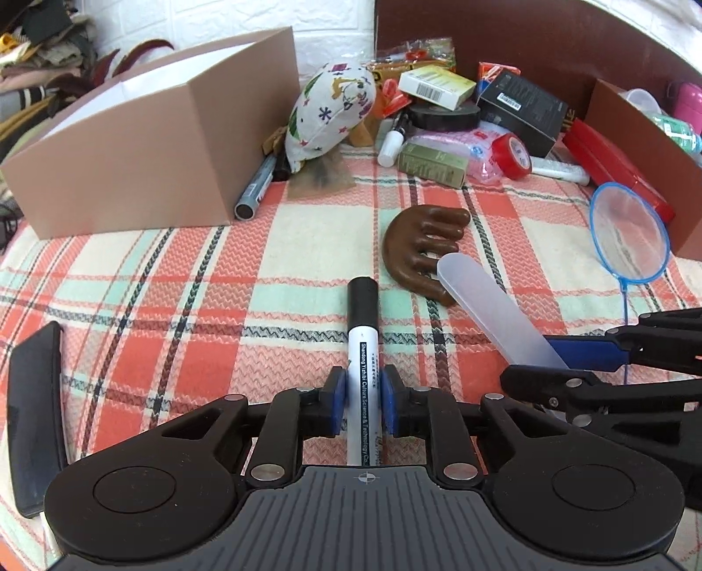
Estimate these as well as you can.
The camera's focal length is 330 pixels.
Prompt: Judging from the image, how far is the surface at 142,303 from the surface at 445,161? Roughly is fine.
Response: 268 mm

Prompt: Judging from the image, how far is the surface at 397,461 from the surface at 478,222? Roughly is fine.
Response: 193 mm

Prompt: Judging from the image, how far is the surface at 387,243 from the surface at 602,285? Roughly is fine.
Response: 172 mm

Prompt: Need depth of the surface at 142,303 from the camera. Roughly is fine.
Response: 189 mm

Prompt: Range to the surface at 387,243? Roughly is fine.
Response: 217 mm

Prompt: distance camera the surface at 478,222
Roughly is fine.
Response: 248 mm

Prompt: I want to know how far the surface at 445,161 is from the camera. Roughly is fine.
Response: 265 mm

